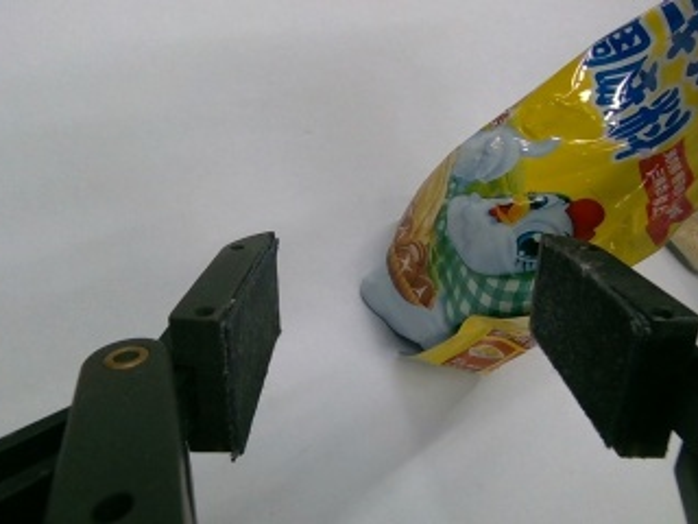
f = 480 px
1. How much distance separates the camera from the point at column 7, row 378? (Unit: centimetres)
15.1 centimetres.
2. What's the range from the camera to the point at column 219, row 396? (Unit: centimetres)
7.4 centimetres.
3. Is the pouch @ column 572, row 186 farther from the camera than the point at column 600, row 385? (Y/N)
Y.
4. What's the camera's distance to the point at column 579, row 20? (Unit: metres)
0.415 metres.
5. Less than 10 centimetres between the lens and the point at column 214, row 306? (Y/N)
Y.
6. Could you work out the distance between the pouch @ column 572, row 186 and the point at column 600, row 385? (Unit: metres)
0.077 metres.
